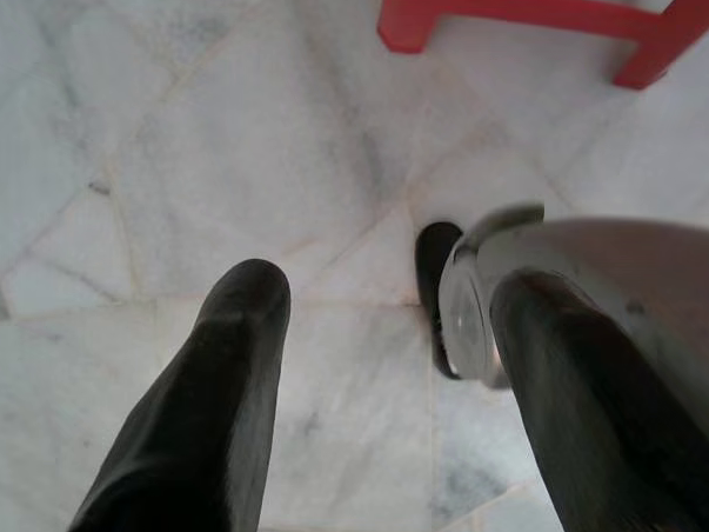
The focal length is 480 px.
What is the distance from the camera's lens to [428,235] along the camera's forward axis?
0.602m

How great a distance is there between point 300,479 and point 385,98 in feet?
1.708

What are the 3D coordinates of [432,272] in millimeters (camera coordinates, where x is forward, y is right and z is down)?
(599, 98, 9)

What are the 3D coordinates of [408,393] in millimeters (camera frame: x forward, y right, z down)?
(630, 72, 170)

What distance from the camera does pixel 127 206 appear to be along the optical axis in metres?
0.649

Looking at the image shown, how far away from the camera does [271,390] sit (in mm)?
89

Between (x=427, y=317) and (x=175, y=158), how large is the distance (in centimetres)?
39.3

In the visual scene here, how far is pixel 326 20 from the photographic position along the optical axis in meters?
0.600

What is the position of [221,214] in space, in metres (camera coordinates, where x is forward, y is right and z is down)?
(0.636, -0.175, -0.067)

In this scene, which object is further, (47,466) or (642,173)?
(47,466)

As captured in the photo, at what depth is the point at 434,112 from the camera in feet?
1.953

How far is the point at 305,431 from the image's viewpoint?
64.9 centimetres

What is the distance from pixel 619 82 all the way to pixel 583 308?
603 millimetres

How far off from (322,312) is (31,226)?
16.78 inches

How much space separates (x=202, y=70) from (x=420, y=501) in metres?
0.642

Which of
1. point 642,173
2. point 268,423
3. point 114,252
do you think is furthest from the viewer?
point 114,252

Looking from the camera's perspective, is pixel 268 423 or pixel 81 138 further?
pixel 81 138

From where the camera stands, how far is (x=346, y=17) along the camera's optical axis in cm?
59.7

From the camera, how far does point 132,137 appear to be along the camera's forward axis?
64.0cm

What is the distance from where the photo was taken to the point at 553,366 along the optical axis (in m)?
0.076

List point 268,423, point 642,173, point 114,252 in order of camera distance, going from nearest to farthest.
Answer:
point 268,423
point 642,173
point 114,252

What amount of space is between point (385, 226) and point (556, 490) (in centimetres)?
54.3

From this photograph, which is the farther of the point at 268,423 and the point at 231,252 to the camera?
the point at 231,252
